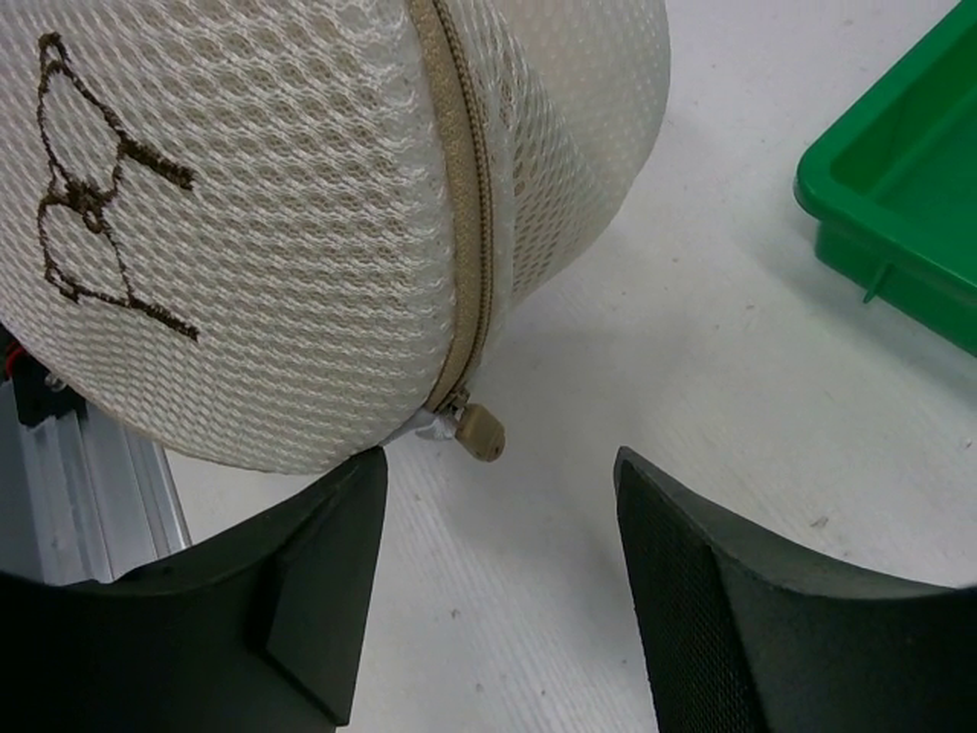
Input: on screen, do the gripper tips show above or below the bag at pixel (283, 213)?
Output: Below.
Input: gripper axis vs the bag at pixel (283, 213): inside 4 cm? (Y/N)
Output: N
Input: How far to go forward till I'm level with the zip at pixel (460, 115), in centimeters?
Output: Approx. 1.0 cm.
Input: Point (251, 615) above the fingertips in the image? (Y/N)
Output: N.
